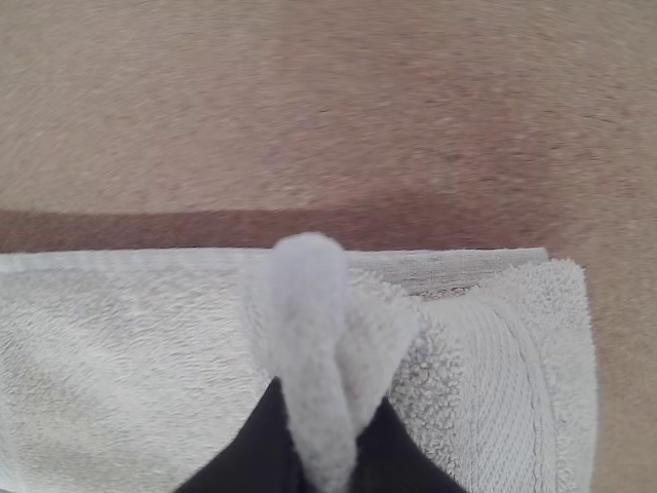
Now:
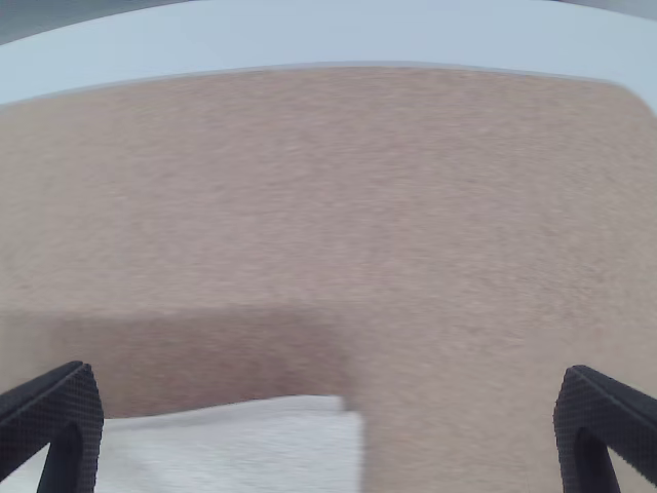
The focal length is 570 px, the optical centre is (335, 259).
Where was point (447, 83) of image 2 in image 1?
out of view
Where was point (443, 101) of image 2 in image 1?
out of view
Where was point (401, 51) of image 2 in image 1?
out of view
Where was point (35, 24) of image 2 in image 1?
out of view
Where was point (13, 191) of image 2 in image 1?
out of view
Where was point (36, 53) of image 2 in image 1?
out of view
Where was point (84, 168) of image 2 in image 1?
out of view
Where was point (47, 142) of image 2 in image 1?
out of view
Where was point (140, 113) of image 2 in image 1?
out of view
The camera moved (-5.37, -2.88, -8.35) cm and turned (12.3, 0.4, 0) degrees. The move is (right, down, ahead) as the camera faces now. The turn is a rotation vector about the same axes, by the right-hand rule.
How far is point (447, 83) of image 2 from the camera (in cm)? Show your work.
Same point in image 1: out of view, so can't triangulate
Estimated depth: about 28.2 cm
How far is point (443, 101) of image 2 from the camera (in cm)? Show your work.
Same point in image 1: out of view, so can't triangulate
Estimated depth: about 28.1 cm
